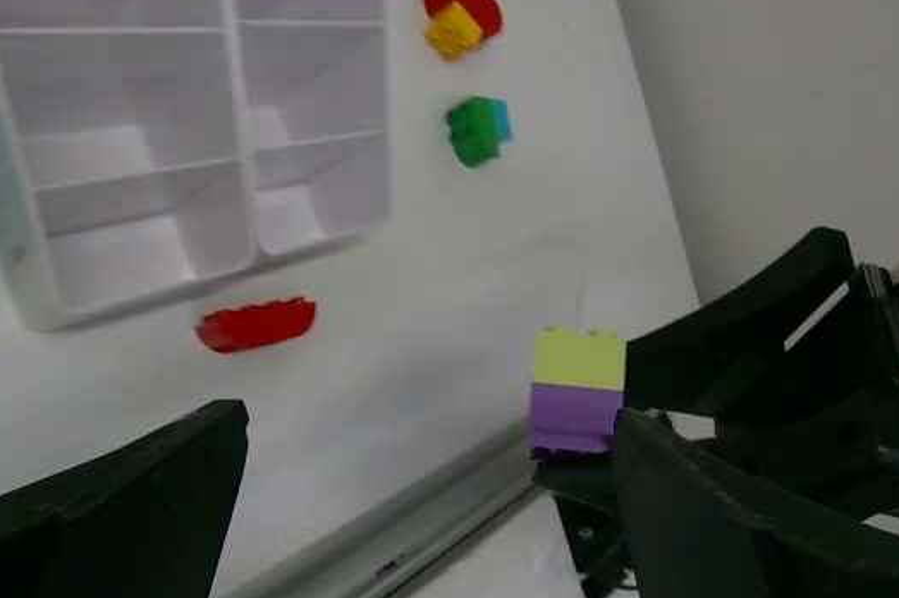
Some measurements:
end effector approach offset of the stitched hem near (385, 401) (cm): Not in frame.
